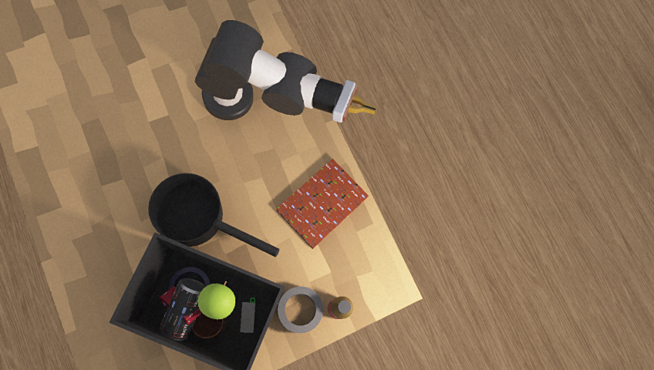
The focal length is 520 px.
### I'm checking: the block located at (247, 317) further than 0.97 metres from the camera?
yes

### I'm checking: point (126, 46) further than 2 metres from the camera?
no

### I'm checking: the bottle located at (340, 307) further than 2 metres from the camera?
no

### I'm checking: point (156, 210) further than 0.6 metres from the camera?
yes

